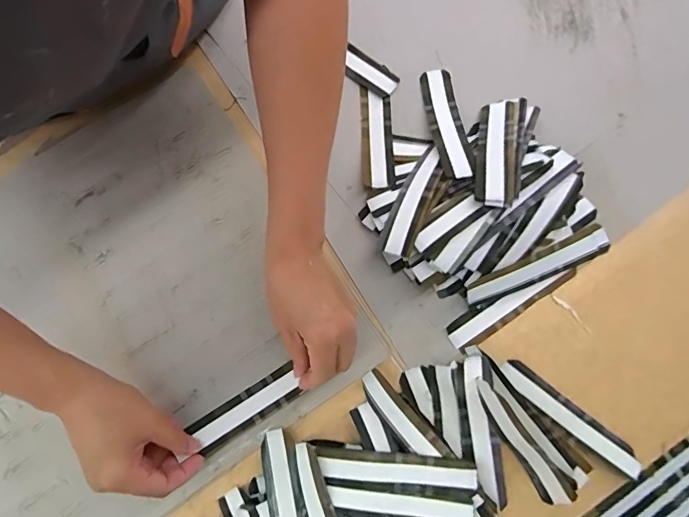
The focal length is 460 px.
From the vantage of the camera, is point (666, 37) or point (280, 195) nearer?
point (280, 195)

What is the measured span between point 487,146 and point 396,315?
0.591 ft

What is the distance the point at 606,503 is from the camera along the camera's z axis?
41.6 centimetres

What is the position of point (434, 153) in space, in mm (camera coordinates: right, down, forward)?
(86, -102, 451)

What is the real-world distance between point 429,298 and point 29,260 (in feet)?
1.296

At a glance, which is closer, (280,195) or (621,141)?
(280,195)

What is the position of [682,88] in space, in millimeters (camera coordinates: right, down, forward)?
(347, -175, 500)

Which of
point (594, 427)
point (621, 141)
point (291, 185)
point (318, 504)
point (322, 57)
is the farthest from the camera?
point (621, 141)

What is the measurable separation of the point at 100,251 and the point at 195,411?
0.598ft

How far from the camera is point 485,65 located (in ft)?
1.653

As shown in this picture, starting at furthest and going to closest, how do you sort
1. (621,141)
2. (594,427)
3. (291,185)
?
(621,141), (594,427), (291,185)

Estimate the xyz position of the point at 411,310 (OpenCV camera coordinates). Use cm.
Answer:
(6.4, 5.0, 45.0)

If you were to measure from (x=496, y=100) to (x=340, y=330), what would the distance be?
0.302m

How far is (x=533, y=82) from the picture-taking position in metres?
0.493

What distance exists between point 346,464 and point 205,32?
17.82 inches

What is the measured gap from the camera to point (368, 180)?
0.464 m

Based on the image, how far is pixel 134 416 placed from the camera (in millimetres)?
347

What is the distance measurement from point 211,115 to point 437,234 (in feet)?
0.855

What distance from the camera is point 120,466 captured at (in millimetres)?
330

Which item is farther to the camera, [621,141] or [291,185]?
[621,141]

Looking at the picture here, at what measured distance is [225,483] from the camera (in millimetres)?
412

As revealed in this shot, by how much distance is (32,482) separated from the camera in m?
0.398

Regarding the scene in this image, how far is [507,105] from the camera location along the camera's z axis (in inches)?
18.82
